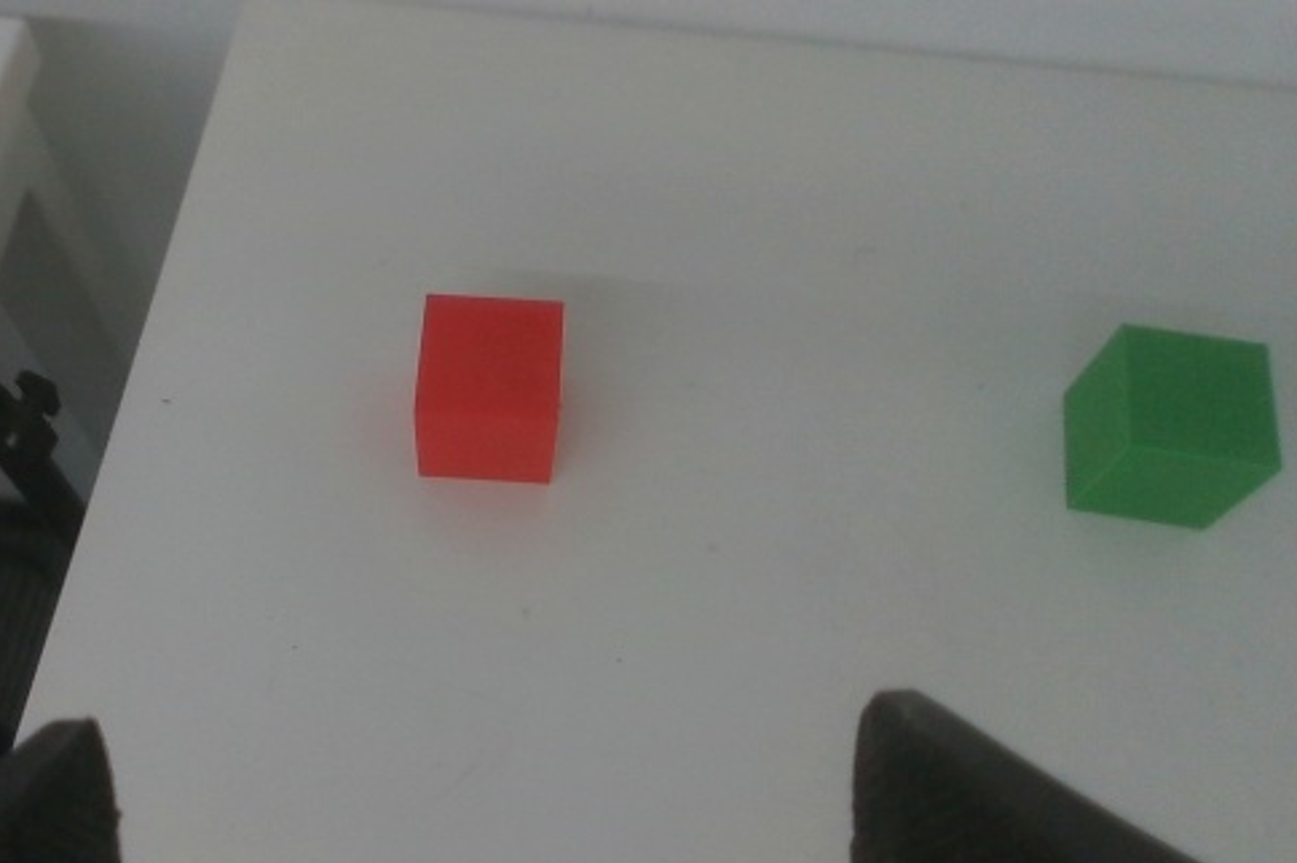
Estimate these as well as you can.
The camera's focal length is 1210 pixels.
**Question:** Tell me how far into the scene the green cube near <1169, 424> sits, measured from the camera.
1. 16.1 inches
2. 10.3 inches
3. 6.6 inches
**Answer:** 1

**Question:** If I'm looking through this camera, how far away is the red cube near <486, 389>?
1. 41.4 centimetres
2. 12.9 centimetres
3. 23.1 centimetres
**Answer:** 1

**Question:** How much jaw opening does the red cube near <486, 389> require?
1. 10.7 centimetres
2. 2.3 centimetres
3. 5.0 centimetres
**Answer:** 3

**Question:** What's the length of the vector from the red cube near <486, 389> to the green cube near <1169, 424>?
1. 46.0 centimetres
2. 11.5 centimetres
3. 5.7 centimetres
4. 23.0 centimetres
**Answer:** 4

